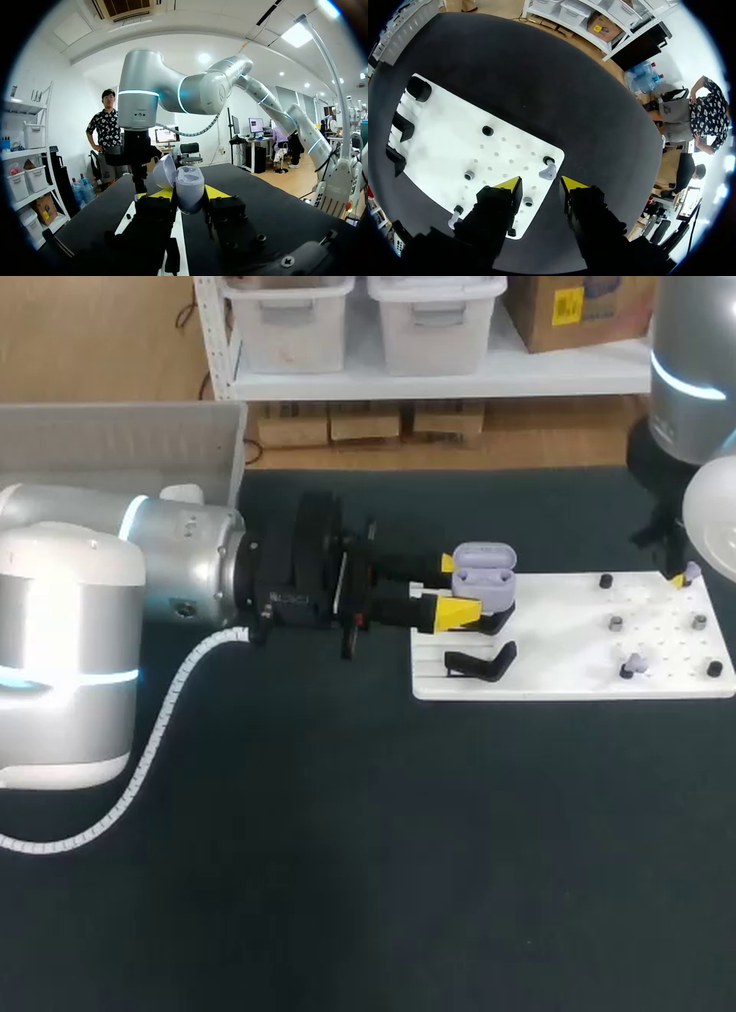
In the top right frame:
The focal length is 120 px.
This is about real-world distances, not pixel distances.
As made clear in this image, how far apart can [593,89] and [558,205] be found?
19.5 cm

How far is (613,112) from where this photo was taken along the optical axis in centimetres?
19.2

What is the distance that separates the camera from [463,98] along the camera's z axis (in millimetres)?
132

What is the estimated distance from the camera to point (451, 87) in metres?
0.126

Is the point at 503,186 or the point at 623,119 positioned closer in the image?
the point at 503,186

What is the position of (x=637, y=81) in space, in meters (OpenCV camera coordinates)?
(1.142, -0.647, 1.076)

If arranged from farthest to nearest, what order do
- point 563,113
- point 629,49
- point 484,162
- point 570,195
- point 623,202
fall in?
point 629,49
point 623,202
point 563,113
point 484,162
point 570,195

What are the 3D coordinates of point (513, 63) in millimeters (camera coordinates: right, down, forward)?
(-46, -104, 151)

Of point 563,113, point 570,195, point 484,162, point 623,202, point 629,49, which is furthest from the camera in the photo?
point 629,49

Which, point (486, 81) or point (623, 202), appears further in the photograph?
point (623, 202)

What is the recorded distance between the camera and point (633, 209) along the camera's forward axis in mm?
209

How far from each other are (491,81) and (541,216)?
20.3 cm

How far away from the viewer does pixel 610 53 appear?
1.014 metres

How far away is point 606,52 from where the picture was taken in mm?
1036

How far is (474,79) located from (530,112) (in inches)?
3.75

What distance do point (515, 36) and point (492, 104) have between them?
132mm

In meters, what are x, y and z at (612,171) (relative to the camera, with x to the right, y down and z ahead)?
(0.118, 0.065, 0.185)

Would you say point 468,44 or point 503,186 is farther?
point 468,44

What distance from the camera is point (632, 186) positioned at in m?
0.203

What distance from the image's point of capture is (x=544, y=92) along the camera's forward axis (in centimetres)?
16.0

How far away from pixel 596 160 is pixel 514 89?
0.521 ft

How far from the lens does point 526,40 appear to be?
0.521 feet

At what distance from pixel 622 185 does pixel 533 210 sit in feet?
0.584
